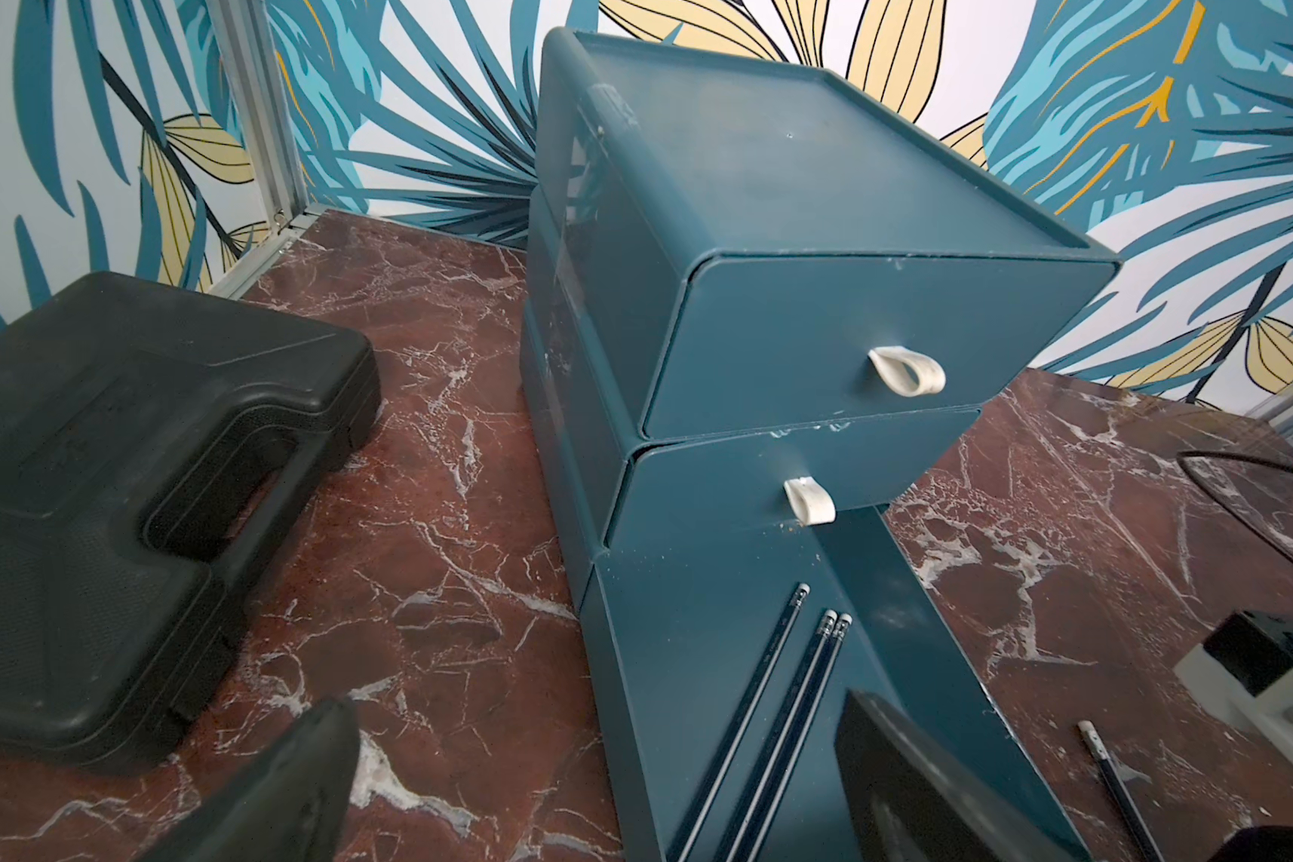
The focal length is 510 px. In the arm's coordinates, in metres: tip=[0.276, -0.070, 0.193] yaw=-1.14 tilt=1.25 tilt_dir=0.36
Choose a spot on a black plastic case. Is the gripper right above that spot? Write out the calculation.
Black plastic case: pixel (72, 463)
Going straight down, the gripper lands at: (502, 853)
Error right in the image ≈ -0.223 m
Error up in the image ≈ 0.125 m
Image right, in the arm's axes = (cos(yaw), sin(yaw)) = (cos(-1.14), sin(-1.14)) = (0.418, -0.909)
Image up, in the arm's axes = (-sin(yaw), cos(yaw)) = (0.909, 0.418)
Move = error right × image right + error up × image up = -0.223 × (0.418, -0.909) + 0.125 × (0.909, 0.418) = (0.020, 0.255) m
New position = tip + move = (0.276, -0.070) + (0.020, 0.255) = (0.296, 0.185) m
Distance to move = √(0.020² + 0.255²) = 0.256 m
Lined up (within 0.02 m)? 0.256 ≥ 0.02, so no
